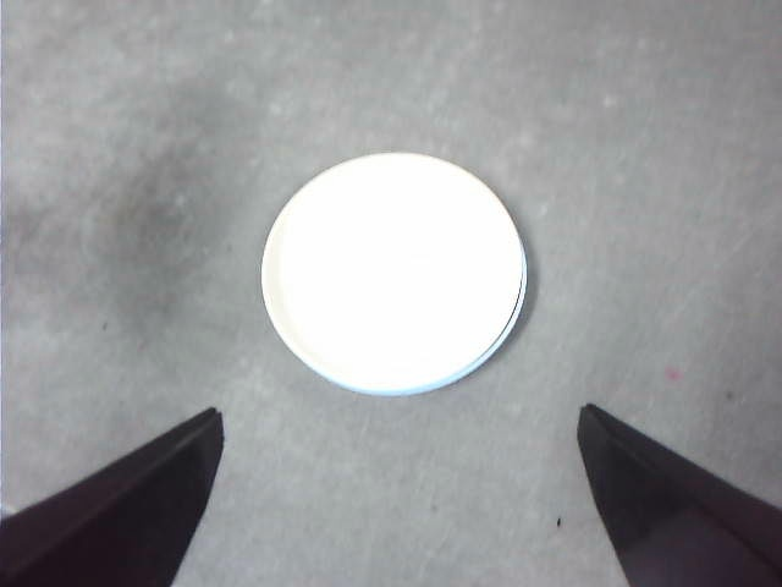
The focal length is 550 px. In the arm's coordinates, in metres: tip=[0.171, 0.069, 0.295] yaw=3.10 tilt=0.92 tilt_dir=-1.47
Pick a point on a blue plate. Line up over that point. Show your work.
Blue plate: at (516, 305)
Going straight down, the gripper lands at: (476, 555)
Gap right in the image: about 0.041 m
Gap up in the image: about 0.166 m
Image right, in the arm's axes = (cos(yaw), sin(yaw)) = (cos(3.10), sin(3.10)) = (-0.999, 0.042)
Image up, in the arm's axes = (-sin(yaw), cos(yaw)) = (-0.042, -0.999)
Move = gap right * image right + gap up * image up = 0.041 * (-0.999, 0.042) + 0.166 * (-0.042, -0.999) = (-0.048, -0.164) m
New position = tip + move = (0.171, 0.069) + (-0.048, -0.164) = (0.123, -0.095) m
Distance to move = sqrt((-0.048)^2 + (-0.164)^2) = 0.171 m
Already lined up (within 0.02 m)? 0.171 >= 0.02, so no
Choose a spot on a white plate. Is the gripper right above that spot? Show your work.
White plate: at (394, 269)
Going straight down, the gripper lands at: (476, 555)
Gap right in the image: about -0.054 m
Gap up in the image: about 0.214 m
Image right, in the arm's axes = (cos(yaw), sin(yaw)) = (cos(3.10), sin(3.10)) = (-0.999, 0.042)
Image up, in the arm's axes = (-sin(yaw), cos(yaw)) = (-0.042, -0.999)
Move = gap right * image right + gap up * image up = -0.054 * (-0.999, 0.042) + 0.214 * (-0.042, -0.999) = (0.045, -0.216) m
New position = tip + move = (0.171, 0.069) + (0.045, -0.216) = (0.216, -0.147) m
Distance to move = sqrt(0.045^2 + (-0.216)^2) = 0.221 m
Lined up (within 0.02 m)? 0.221 >= 0.02, so no
